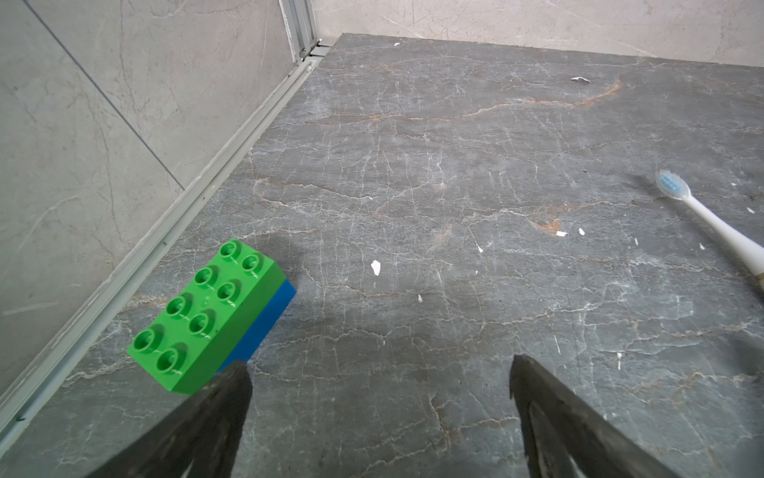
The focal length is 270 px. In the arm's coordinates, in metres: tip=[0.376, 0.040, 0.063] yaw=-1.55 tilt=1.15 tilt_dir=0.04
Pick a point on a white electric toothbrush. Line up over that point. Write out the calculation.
White electric toothbrush: pixel (669, 181)
Where the gripper would land: (385, 403)
Gap right in the picture ≈ 0.199 m
Gap up in the picture ≈ 0.118 m
Picture right, in the arm's axes = (cos(yaw), sin(yaw)) = (cos(-1.55), sin(-1.55)) = (0.021, -1.000)
Picture up, in the arm's axes = (-sin(yaw), cos(yaw)) = (1.000, 0.021)
Move = gap right * picture right + gap up * picture up = 0.199 * (0.021, -1.000) + 0.118 * (1.000, 0.021) = (0.122, -0.197) m
Target = tip + move = (0.376, 0.040) + (0.122, -0.197) = (0.498, -0.157) m
Distance to move = sqrt(0.122^2 + (-0.197)^2) = 0.232 m
Already lined up (within 0.02 m)? 0.232 >= 0.02, so no
